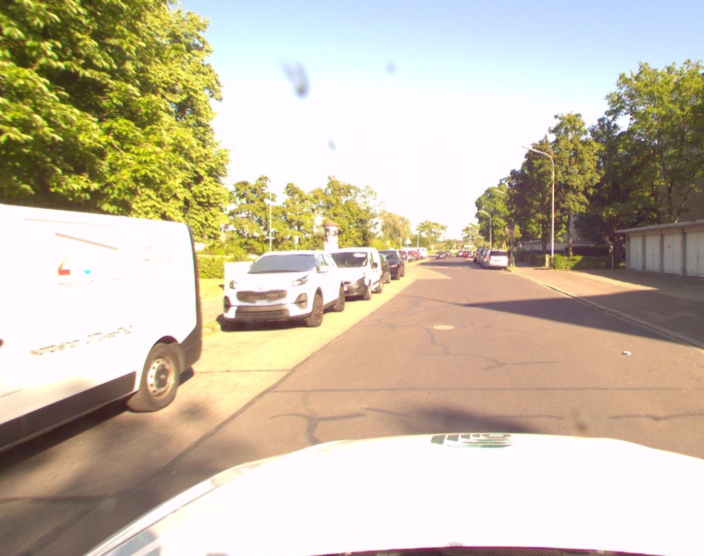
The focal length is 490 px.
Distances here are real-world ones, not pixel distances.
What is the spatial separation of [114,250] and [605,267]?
34.6 meters

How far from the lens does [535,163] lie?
34.8m

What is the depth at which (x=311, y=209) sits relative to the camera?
59282mm

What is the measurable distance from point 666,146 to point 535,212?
12.0 meters

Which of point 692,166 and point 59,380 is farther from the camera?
point 692,166

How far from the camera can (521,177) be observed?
3756 cm

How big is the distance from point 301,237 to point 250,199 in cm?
629

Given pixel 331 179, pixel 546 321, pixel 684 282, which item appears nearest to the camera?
pixel 546 321

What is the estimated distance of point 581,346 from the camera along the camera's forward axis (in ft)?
24.1

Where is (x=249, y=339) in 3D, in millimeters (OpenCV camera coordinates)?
(-1720, 1078, 9591)

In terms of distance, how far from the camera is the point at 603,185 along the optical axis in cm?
3531

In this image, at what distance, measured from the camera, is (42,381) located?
13.7 feet

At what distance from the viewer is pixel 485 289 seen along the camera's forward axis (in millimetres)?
18540

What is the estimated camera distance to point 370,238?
64328 millimetres

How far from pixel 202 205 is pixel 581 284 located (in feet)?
63.5

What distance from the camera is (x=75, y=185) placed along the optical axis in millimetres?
9481

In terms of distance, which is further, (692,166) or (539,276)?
(692,166)

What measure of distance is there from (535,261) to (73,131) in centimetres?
3940

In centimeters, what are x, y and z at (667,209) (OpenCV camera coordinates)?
(2367, -502, 3283)

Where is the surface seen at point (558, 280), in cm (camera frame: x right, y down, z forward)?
(1094, 17, 2450)

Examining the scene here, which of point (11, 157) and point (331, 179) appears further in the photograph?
point (331, 179)

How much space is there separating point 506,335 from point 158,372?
5.43m

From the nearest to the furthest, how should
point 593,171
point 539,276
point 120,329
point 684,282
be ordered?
point 120,329
point 684,282
point 539,276
point 593,171
